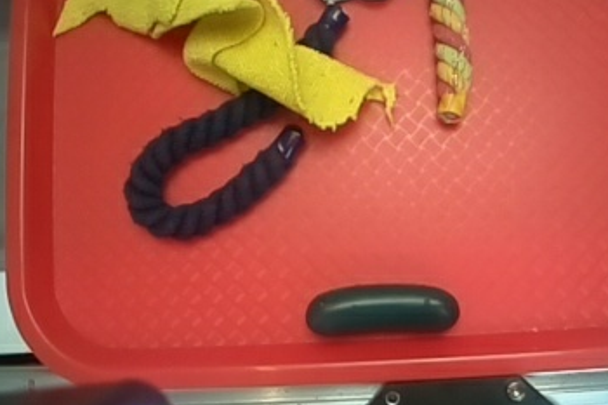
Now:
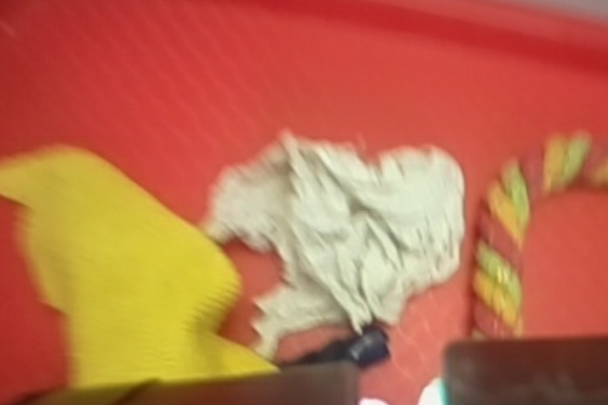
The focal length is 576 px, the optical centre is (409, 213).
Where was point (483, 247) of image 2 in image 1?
out of view
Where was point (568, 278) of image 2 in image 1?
[501, 0]
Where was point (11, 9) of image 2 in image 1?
out of view
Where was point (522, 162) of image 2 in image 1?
out of view
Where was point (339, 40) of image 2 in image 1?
out of view
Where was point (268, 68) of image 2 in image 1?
out of view
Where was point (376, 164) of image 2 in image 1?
out of view
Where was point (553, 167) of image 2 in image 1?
out of view
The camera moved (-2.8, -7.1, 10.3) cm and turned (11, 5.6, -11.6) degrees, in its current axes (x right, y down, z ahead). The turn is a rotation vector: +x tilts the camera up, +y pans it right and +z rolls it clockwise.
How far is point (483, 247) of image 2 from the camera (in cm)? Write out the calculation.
Match in image 1: out of view, so can't triangulate
Depth ≈ 21.6 cm
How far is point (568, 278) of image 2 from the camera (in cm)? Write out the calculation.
Match in image 1: (501, 0)
Lens distortion: small
Corrected for the turn = (501, 0) rotated by (-11, -5.6, 11.6) degrees = (469, 136)
Shift in y = 136 - 278 = -142 px
Pixels from centre = 136 - 213 = -77 px
Depth = (focal length · move down - pixels from centre · move ahead) / shift = (576 · (-7.1) - (-77) · 10.3) / (-142) = (-4089.6 - (-793.1)) / (-142) = -3296.5 / (-142) = 23.2 cm
